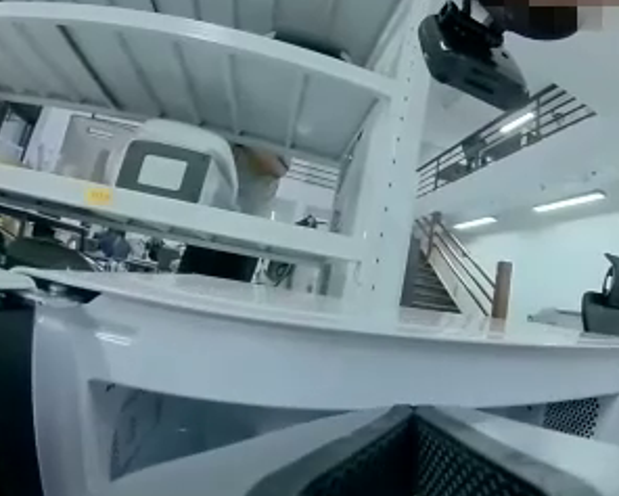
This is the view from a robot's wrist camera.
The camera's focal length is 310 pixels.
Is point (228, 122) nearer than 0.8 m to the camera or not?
no
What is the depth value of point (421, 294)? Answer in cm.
about 391.2 cm
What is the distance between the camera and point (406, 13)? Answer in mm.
about 801 mm
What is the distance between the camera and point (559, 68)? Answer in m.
about 1.509 m
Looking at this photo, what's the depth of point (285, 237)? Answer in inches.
about 25.7 in
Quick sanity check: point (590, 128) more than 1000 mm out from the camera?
yes
